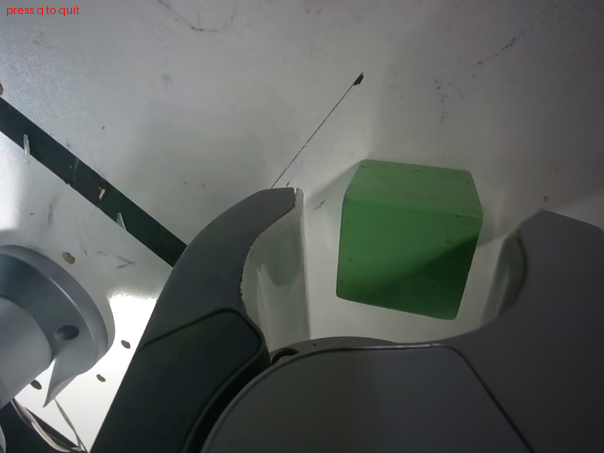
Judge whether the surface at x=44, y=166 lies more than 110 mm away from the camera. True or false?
True.
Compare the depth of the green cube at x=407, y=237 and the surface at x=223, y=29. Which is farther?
The surface at x=223, y=29.
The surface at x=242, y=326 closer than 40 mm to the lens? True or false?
False.
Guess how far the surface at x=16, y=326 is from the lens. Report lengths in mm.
218 mm.
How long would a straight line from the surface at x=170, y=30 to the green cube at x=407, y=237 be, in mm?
122 mm.
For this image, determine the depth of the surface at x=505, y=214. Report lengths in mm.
140 mm.
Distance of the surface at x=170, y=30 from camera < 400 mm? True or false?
True.
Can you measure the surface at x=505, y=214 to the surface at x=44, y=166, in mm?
229 mm.
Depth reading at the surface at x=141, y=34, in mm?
150 mm.
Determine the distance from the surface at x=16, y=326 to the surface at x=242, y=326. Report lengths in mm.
221 mm.
